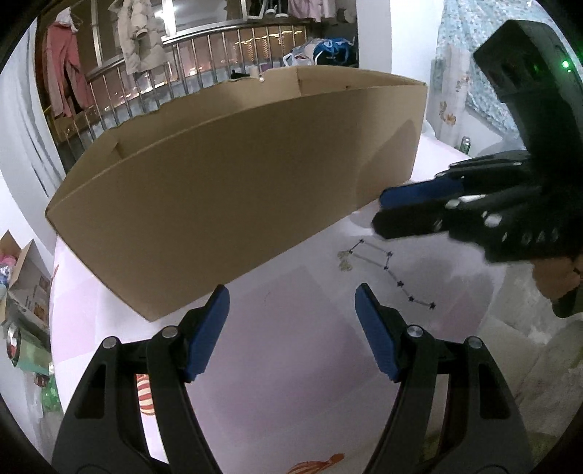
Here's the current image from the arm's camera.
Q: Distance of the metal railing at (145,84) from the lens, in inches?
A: about 55.0 inches
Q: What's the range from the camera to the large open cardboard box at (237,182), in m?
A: about 0.113 meters
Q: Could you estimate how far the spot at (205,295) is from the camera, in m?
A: about 0.153 meters
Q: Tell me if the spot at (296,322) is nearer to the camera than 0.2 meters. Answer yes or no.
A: yes
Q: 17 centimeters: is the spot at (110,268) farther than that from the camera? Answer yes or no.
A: no
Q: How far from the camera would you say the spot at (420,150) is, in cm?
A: about 28.3 centimeters
